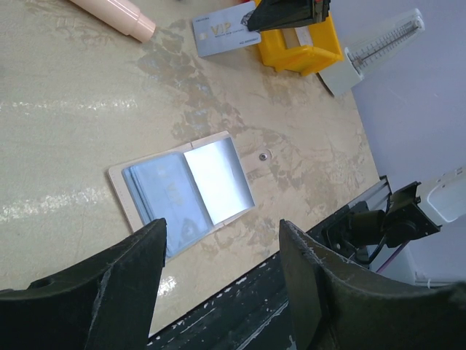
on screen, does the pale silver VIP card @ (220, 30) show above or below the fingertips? In the shot, the pale silver VIP card @ (220, 30) is above the fingertips.
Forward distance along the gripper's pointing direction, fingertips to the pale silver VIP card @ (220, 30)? The axial distance from the jaws to the pale silver VIP card @ (220, 30) is 12.1 inches.
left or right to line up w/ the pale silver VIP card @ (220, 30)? To bring the tool in line with the pale silver VIP card @ (220, 30), nudge it left.
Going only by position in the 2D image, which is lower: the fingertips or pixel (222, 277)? Pixel (222, 277) is lower in the 2D image.
